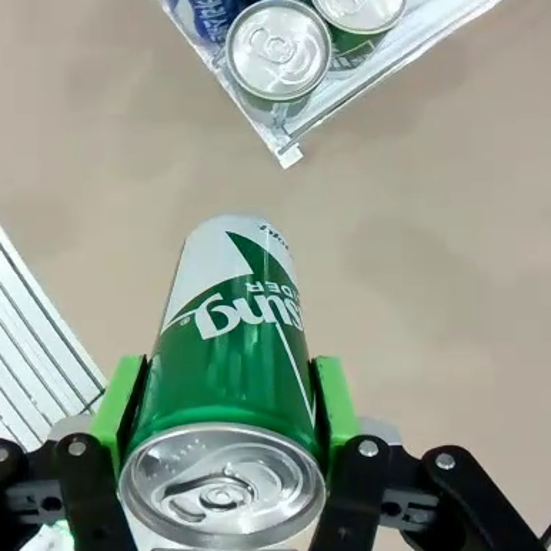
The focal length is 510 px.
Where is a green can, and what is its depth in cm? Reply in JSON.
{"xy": [221, 477], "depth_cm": 10.4}
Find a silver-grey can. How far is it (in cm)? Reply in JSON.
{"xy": [279, 43], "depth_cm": 23.9}
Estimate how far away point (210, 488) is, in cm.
10.5
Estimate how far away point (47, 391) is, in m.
0.58
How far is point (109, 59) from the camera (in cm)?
38.9
